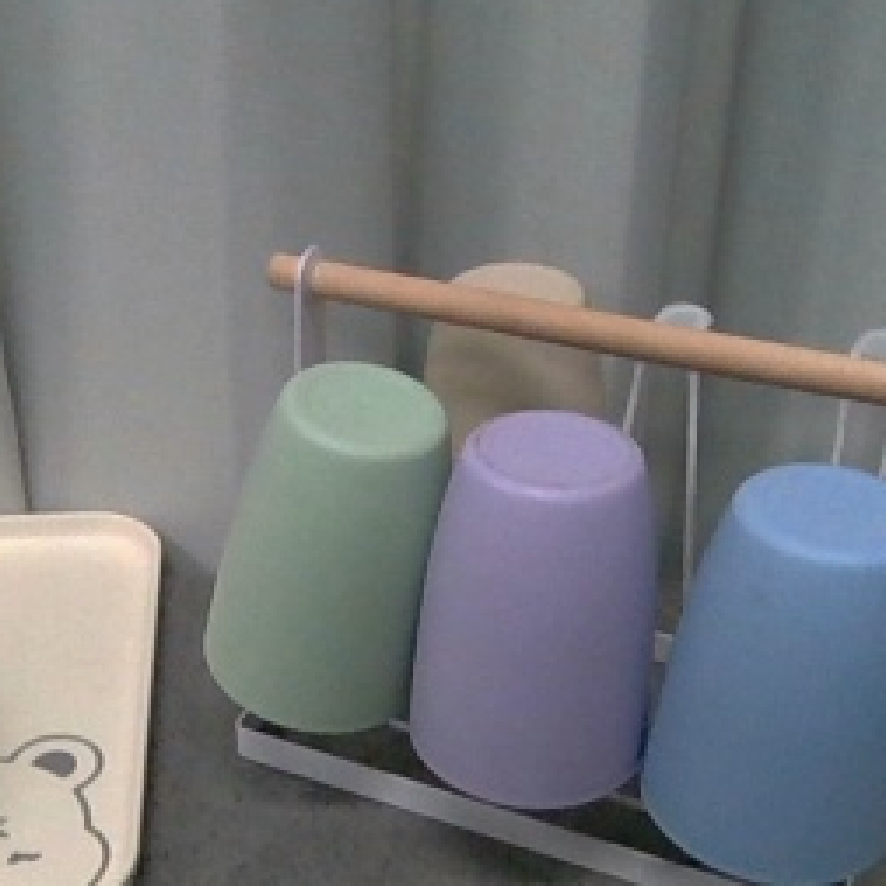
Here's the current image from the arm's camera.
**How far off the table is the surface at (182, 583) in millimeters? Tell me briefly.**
It's 0 mm up.

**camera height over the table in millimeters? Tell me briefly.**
The camera is at 342 mm.

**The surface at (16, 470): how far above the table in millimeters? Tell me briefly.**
It's 44 mm up.

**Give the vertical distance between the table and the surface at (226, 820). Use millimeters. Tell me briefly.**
It's 0 mm up.

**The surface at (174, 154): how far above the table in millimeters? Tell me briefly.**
It's 199 mm up.

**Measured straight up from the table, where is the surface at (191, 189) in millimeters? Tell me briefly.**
Its height is 185 mm.

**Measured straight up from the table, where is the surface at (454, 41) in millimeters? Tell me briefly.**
It's 235 mm up.

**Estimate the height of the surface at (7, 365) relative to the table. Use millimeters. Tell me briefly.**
It's 96 mm up.

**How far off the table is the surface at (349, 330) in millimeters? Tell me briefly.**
It's 154 mm up.

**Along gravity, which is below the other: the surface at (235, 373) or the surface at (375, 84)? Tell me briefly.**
It's the surface at (235, 373).

